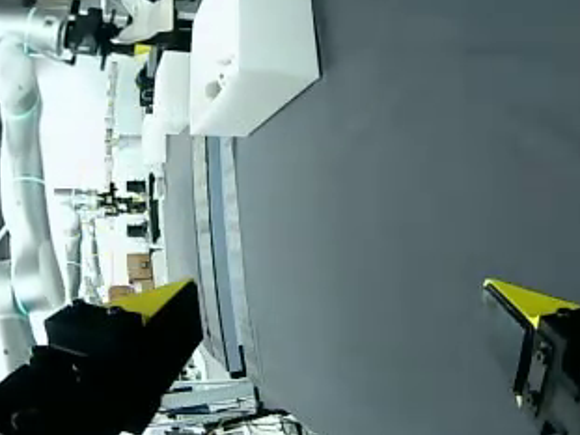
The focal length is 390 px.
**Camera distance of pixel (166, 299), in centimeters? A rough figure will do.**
around 10 cm

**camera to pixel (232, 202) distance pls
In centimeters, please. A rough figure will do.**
around 108 cm

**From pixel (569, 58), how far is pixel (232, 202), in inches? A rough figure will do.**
around 36 in

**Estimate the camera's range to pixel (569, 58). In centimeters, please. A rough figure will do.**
around 24 cm

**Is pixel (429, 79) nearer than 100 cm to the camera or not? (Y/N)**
Y

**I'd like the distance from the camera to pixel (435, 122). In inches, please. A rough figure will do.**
around 15 in

